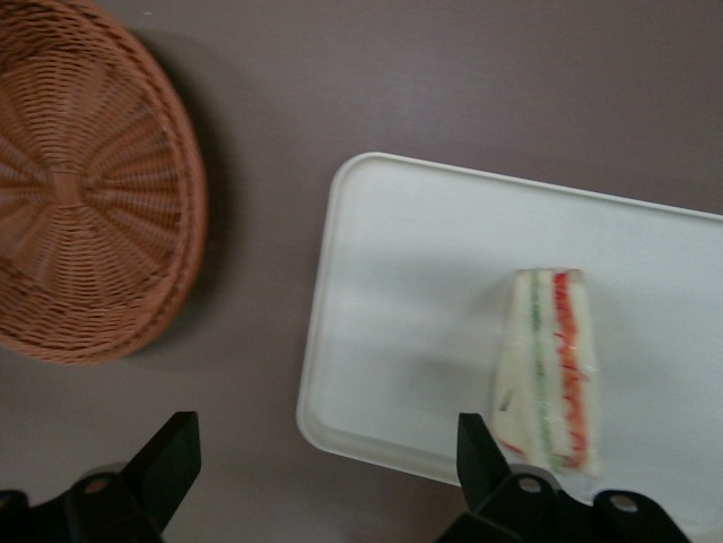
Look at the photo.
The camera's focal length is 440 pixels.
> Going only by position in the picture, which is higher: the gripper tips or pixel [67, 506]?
the gripper tips
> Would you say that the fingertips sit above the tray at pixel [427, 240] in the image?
no
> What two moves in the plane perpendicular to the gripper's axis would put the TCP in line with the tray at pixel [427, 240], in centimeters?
6.3 centimeters to the right and 5.0 centimeters up
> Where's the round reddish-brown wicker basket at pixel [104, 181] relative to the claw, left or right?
left
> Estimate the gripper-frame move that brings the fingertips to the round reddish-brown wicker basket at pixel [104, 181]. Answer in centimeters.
21.0 centimeters to the left, 9.8 centimeters up and 23.0 centimeters forward
